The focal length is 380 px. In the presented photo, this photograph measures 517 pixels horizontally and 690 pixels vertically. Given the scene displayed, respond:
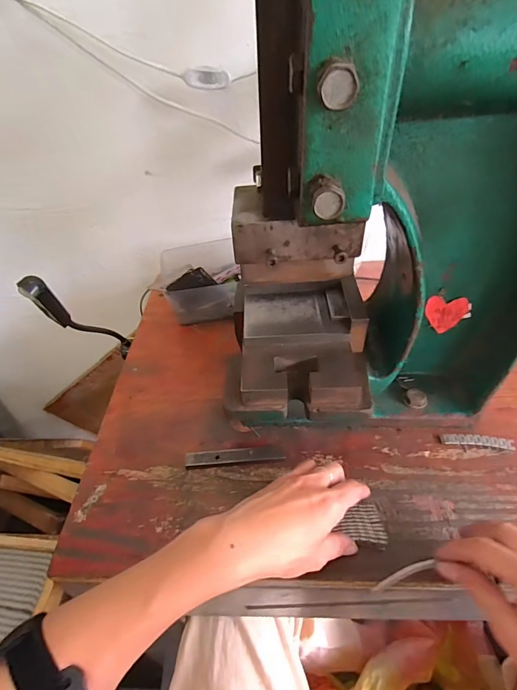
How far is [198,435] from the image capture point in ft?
1.366

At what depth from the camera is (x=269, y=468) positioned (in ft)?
1.248

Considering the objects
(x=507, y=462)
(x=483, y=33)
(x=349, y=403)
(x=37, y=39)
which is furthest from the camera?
(x=37, y=39)

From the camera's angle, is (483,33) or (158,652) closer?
(483,33)

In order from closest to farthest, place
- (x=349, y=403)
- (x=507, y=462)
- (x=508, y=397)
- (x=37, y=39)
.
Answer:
1. (x=349, y=403)
2. (x=507, y=462)
3. (x=508, y=397)
4. (x=37, y=39)

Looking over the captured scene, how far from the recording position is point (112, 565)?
308 mm

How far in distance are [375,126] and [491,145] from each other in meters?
0.136

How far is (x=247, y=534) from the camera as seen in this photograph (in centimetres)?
24.7

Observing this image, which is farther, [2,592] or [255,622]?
[2,592]

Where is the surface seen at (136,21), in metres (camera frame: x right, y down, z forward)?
(-0.142, -0.373, 0.450)

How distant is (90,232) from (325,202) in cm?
57.3

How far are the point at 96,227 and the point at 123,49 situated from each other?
27.2 centimetres

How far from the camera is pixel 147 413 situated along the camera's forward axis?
0.443 meters

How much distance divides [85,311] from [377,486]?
624 mm

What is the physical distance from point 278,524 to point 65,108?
0.607m

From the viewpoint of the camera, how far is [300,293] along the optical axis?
40.6 cm

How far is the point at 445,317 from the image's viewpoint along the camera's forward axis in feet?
1.259

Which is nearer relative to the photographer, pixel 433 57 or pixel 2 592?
pixel 433 57

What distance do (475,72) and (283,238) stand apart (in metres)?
0.147

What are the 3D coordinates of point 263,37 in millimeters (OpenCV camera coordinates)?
(2, -179, 231)

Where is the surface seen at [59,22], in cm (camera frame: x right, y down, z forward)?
(-23.7, -38.1, 45.8)

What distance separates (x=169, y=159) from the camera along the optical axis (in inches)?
22.80

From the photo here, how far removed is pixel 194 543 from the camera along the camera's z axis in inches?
9.56
